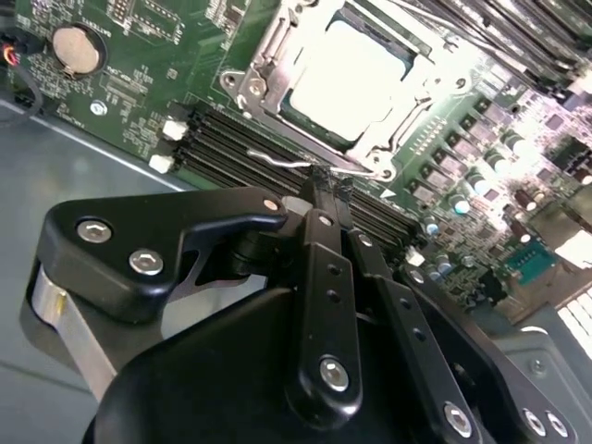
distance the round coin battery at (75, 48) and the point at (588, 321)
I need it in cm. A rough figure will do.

28 cm

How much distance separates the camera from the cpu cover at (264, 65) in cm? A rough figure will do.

17 cm

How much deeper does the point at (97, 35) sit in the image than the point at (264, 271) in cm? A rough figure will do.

5 cm

